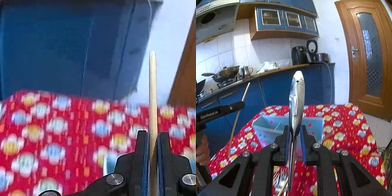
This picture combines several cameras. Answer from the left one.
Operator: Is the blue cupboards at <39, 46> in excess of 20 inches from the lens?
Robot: yes
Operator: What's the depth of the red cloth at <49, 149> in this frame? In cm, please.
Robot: 34.7 centimetres
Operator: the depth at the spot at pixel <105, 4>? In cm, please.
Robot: 92.9 centimetres
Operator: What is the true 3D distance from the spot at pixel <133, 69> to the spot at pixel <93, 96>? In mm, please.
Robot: 493 millimetres
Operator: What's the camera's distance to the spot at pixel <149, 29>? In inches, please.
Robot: 58.9 inches
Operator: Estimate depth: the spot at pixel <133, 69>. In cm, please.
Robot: 157.6 centimetres
